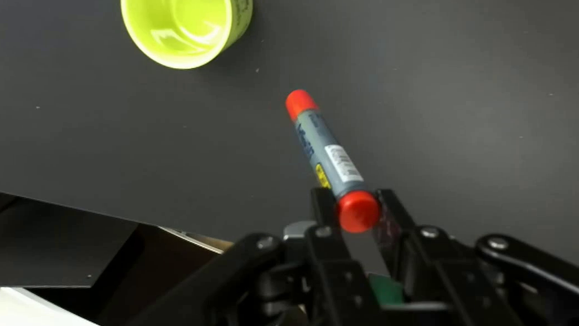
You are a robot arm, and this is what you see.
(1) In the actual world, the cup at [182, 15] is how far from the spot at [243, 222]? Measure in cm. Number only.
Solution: 24.7
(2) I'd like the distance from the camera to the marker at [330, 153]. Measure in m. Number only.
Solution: 0.189
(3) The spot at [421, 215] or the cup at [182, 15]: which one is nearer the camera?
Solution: cup at [182, 15]
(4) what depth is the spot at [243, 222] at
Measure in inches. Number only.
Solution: 19.8
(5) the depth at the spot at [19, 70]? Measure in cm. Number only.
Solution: 44.5
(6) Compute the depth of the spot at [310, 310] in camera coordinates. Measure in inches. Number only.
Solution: 4.7
